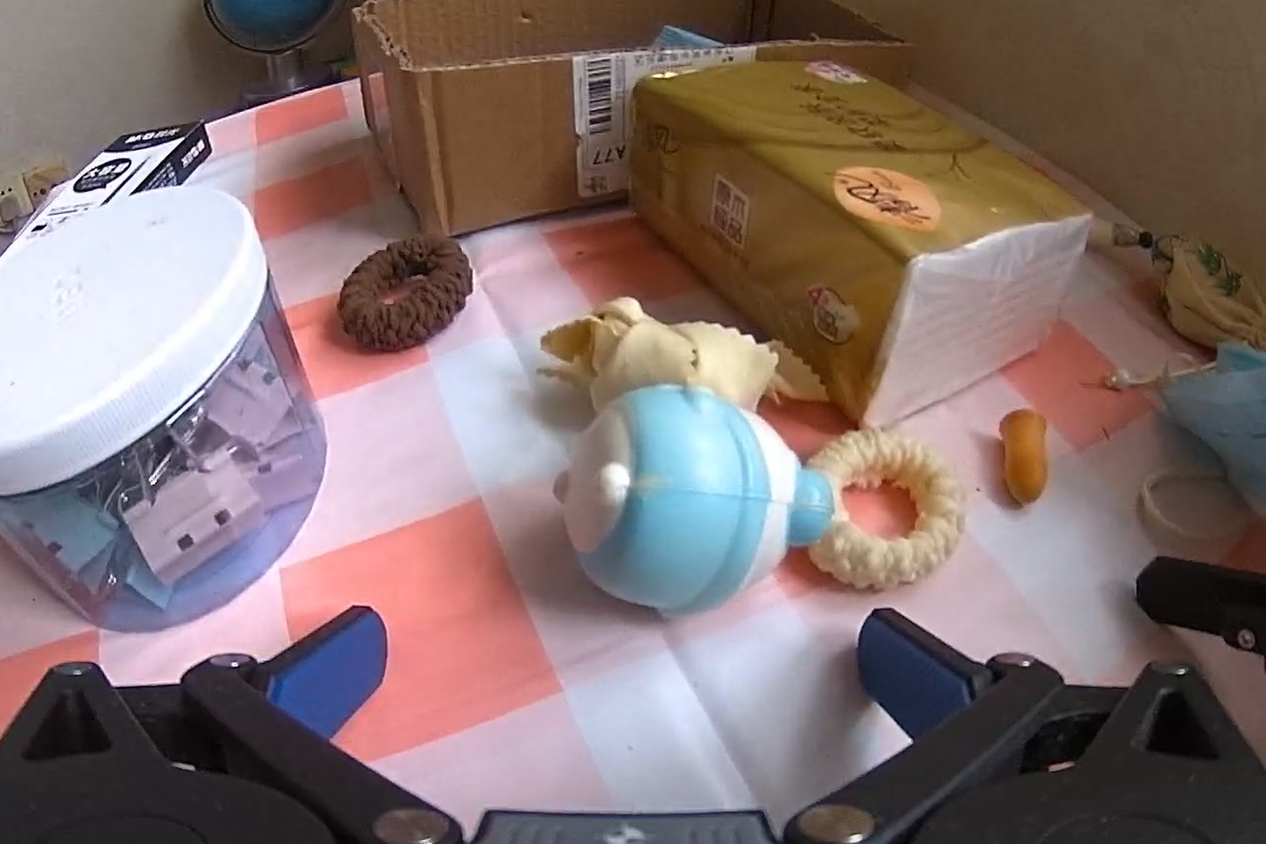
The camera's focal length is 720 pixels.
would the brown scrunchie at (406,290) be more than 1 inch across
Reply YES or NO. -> YES
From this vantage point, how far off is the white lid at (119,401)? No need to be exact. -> ~4 inches
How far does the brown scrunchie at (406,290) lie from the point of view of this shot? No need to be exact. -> ~9 inches
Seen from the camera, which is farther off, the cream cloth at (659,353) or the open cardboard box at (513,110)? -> the open cardboard box
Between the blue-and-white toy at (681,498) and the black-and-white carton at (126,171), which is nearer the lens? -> the blue-and-white toy
